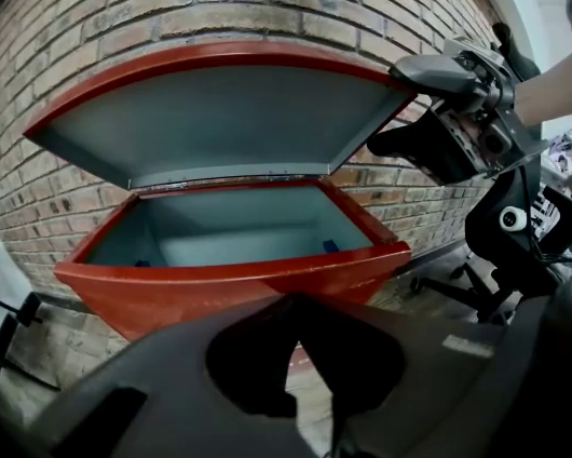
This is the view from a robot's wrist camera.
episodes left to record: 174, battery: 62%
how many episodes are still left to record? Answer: There are 174 episodes left to record.
Say the depth of the surface at x=425, y=271. Answer: 71.0 centimetres
Estimate how far from the lens the surface at x=290, y=214 is. Answer: 30.1 centimetres
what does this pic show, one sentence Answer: A wide-angle wrist view of an open red box in front of a brick wall, with a gripper at the right corner of its lid.
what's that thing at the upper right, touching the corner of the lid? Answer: a dark grey gripper device
camera to the box at x=235, y=233 distance pls Answer: 30.4 centimetres
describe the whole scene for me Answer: A red box with a pale grey interior sits open against a brick wall, with its lid raised. A second gripper device is at the lid's right corner, with an arm reaching in behind it. The dark jaws of the camera's own gripper fill the bottom of the view.
